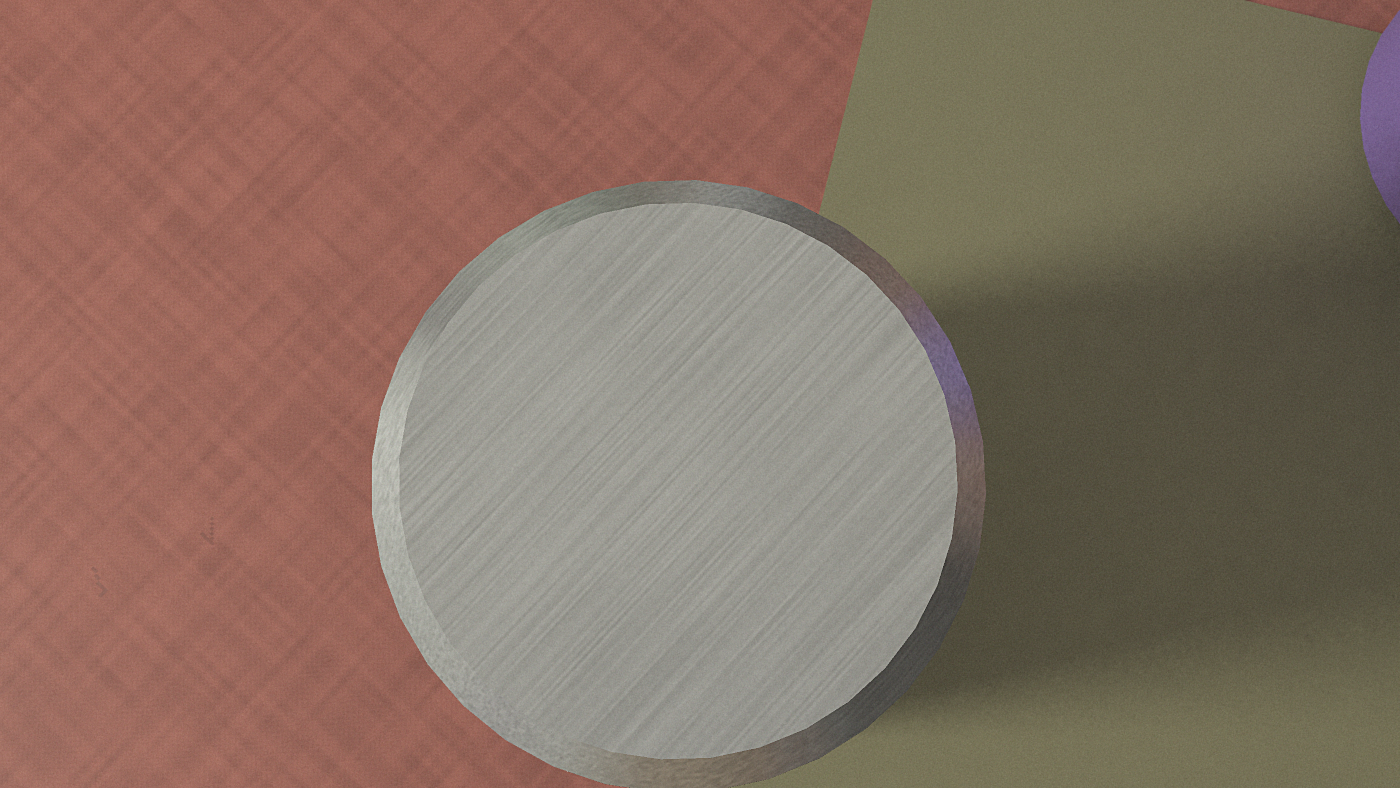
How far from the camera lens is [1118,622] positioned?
0.991 feet

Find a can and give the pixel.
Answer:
[678,485]

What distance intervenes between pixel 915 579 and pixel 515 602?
47 millimetres

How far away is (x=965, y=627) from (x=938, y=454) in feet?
0.372

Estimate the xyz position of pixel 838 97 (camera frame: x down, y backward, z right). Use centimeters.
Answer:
(-5.7, -31.8, 2.7)

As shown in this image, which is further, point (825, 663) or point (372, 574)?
point (372, 574)

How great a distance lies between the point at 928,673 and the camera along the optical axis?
0.987ft

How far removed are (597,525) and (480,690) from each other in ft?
0.077

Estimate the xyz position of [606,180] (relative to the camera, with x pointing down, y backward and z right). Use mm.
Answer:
(-41, -316, -18)

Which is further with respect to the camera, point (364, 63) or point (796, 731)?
point (364, 63)

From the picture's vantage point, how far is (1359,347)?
31.0 centimetres

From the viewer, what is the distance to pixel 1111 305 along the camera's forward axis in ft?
1.021

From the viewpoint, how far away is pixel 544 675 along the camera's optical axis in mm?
192

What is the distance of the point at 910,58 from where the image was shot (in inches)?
12.55

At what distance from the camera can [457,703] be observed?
301 mm

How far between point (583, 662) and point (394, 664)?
11.9 cm

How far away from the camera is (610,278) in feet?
0.655
